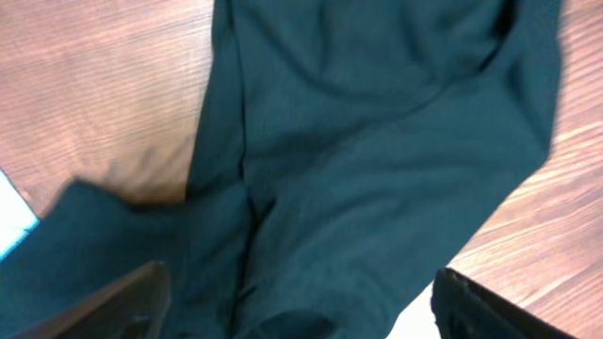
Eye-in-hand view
Moving straight along its axis, the tool tip reaches the level of the black garment at (373,137) after 19.1 cm.
The lateral offset of the black garment at (373,137) from the gripper fingertips is 6.4 cm to the right.
